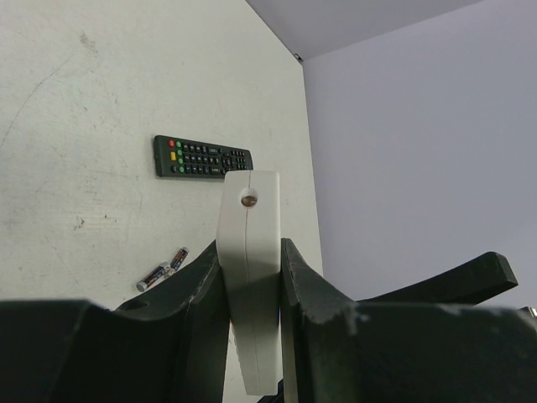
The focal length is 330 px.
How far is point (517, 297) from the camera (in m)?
0.663
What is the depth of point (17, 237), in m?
0.239
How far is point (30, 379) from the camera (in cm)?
3.1
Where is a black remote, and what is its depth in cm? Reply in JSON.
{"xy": [179, 157], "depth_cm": 38.4}
